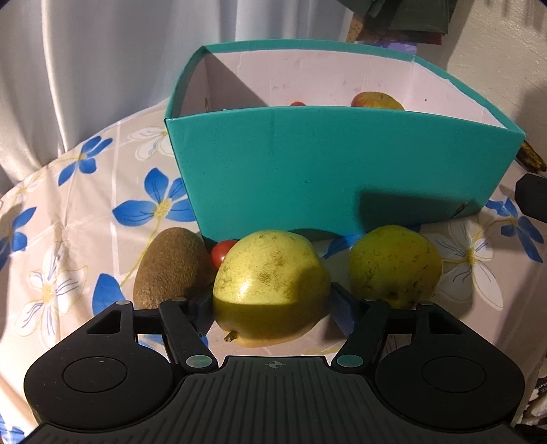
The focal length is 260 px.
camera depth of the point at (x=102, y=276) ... 17 cm
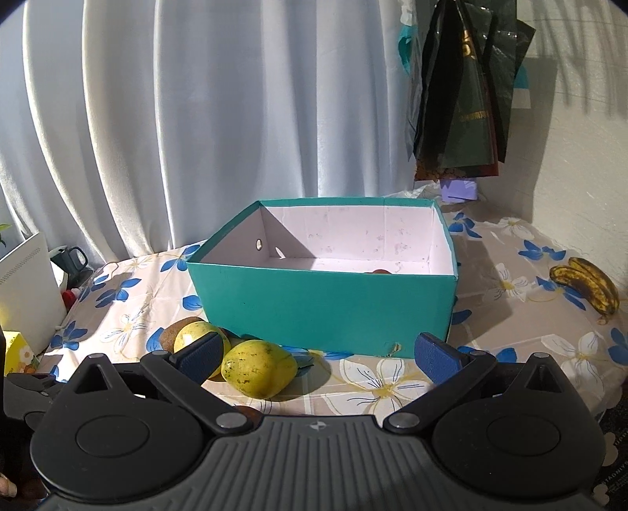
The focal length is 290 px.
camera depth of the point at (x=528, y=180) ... 50 cm
